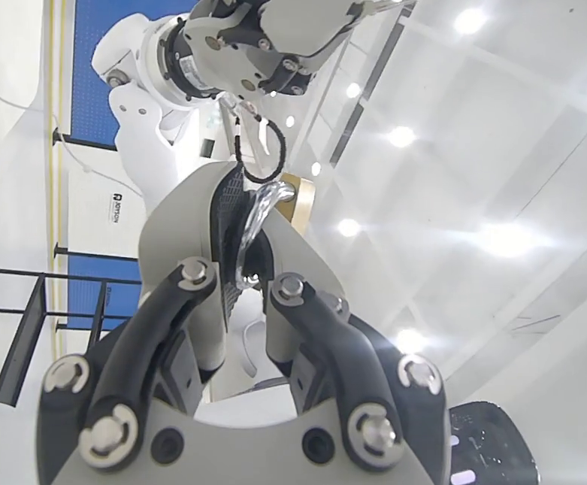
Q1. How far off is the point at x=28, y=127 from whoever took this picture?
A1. About 2.36 m.

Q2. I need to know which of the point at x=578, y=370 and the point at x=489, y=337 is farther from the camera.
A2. The point at x=489, y=337.

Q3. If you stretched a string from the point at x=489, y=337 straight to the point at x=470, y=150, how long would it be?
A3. About 3.43 m.

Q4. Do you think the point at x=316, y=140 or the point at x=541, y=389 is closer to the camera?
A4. The point at x=541, y=389.

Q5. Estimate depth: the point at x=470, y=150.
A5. About 6.72 m.

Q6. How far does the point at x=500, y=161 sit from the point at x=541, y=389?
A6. About 3.63 m.

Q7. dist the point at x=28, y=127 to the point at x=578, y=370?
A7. About 7.32 m.

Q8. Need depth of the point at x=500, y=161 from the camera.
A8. About 6.34 m.

